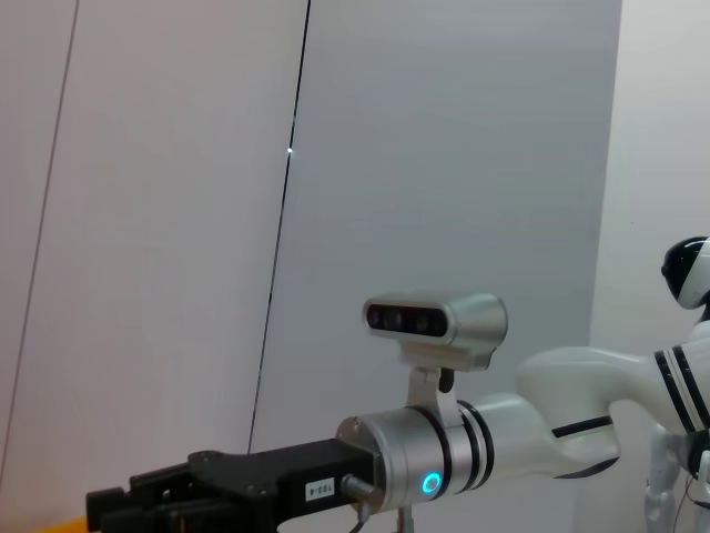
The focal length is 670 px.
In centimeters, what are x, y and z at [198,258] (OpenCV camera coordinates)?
(-15.9, -1.2, 72.1)

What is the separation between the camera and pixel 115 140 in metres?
0.585

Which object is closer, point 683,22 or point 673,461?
point 673,461

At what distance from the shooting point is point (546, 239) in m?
0.805

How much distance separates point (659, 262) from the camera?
245.0 centimetres

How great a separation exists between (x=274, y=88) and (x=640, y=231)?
1997mm

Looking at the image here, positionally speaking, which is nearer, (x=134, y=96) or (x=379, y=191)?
(x=134, y=96)

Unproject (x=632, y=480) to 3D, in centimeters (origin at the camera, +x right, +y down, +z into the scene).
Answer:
(100.0, 73.8, 239.0)

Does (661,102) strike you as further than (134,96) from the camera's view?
Yes

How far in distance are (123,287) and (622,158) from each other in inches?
90.30

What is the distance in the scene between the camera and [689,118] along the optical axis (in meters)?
2.470

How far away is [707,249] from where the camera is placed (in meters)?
1.979

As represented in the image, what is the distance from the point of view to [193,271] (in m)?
0.714

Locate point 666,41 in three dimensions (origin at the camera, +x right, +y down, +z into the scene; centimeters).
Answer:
(116.7, -83.6, 249.8)

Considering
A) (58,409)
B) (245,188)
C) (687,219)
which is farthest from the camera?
(687,219)

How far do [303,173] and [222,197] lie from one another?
0.548 ft

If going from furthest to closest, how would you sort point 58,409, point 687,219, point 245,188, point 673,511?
1. point 687,219
2. point 673,511
3. point 245,188
4. point 58,409

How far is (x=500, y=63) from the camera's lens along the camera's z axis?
841 mm

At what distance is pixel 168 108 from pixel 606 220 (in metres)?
2.175

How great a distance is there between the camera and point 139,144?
614mm

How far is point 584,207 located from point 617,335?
6.014 feet

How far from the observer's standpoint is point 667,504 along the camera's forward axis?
2.087 meters

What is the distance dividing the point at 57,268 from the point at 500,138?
1.758ft
